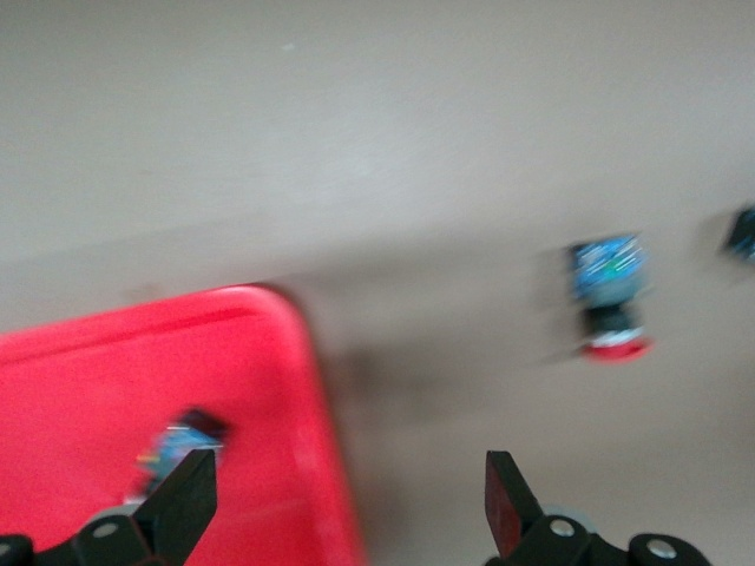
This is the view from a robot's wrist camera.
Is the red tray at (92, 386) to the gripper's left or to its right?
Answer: left
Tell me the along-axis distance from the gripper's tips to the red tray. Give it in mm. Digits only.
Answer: 140
